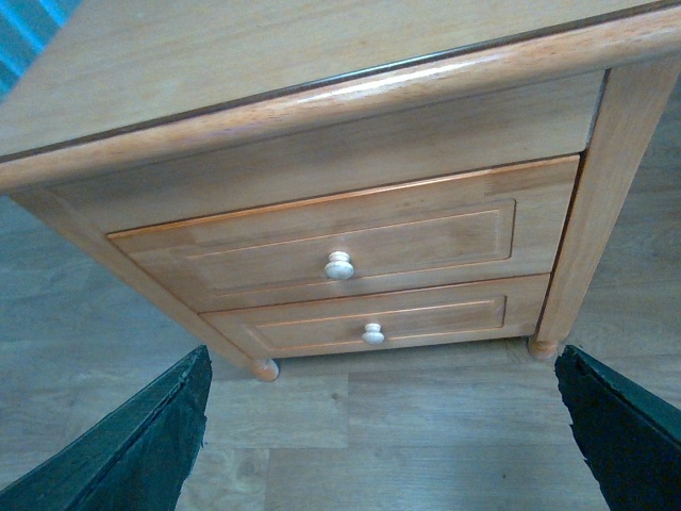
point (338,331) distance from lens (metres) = 0.500
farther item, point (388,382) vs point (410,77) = point (388,382)
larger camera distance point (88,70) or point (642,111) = point (88,70)
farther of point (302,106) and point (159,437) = point (302,106)
